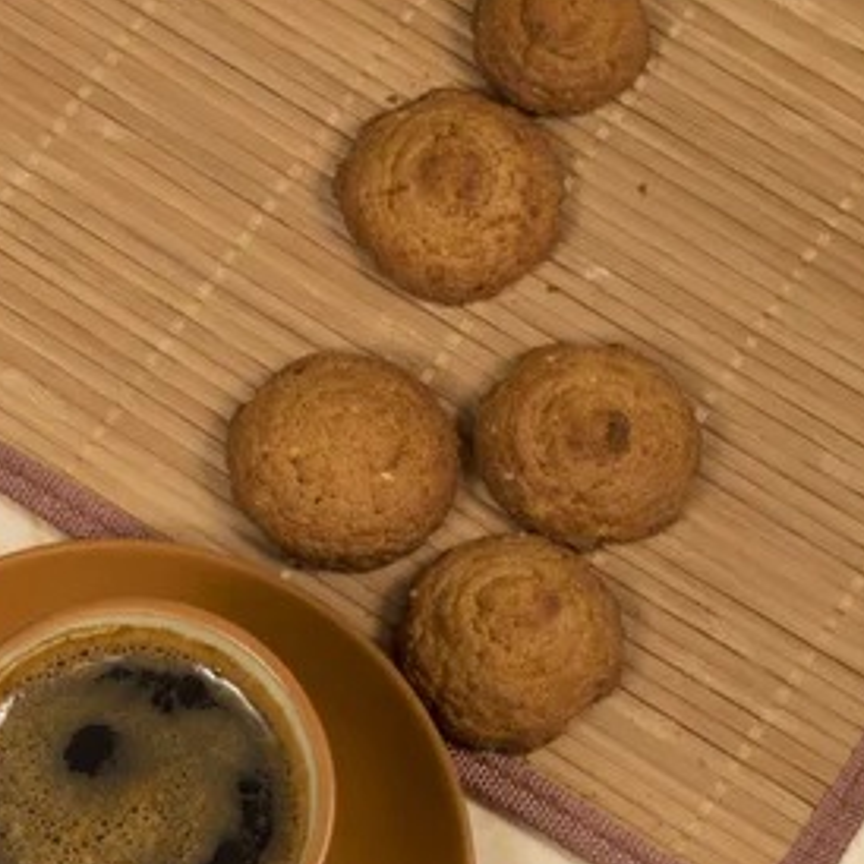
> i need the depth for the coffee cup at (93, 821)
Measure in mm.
614 mm
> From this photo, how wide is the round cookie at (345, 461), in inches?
1.9 in
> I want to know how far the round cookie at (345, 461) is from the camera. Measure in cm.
67.7 cm
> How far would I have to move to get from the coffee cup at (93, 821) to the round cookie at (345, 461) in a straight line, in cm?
10.9 cm
